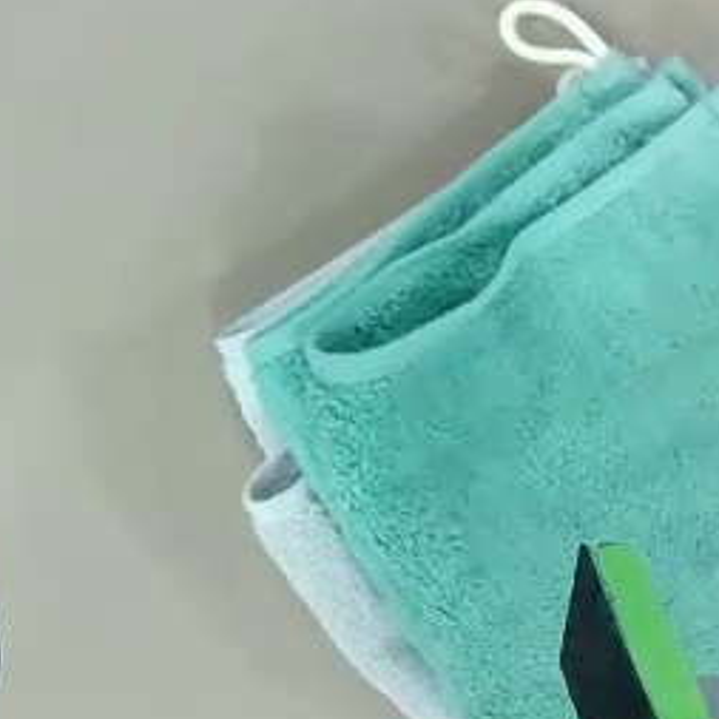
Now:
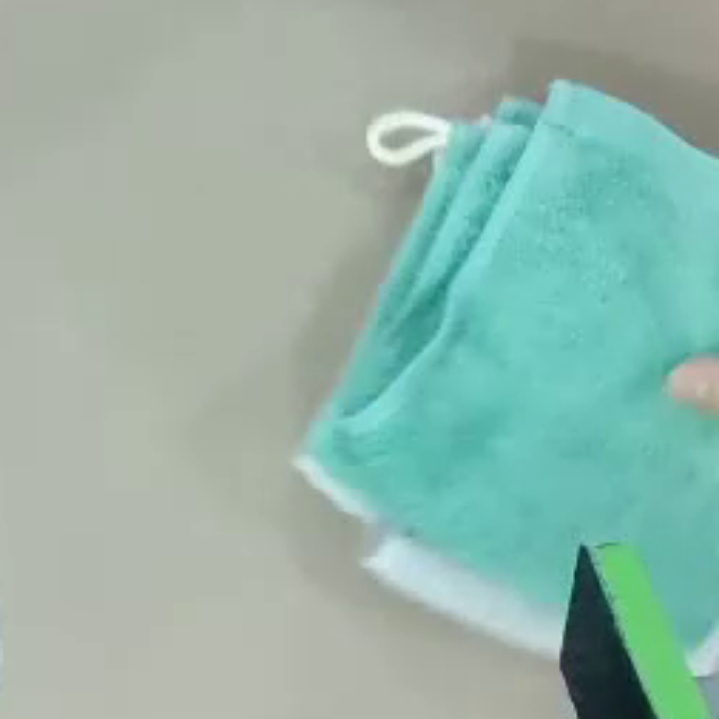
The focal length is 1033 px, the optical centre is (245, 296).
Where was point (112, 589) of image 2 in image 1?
[4, 601]
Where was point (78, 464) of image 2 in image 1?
out of view
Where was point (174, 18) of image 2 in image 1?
out of view
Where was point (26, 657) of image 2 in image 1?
out of view
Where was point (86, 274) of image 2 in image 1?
out of view
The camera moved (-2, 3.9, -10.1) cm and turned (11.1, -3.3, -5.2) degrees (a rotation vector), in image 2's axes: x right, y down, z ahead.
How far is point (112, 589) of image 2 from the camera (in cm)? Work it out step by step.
In image 1: (4, 601)
Lens distortion: too large to triangulate
Depth ≈ 41.6 cm
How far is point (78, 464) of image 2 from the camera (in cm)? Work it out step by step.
In image 1: out of view, so can't triangulate
Depth ≈ 42.4 cm
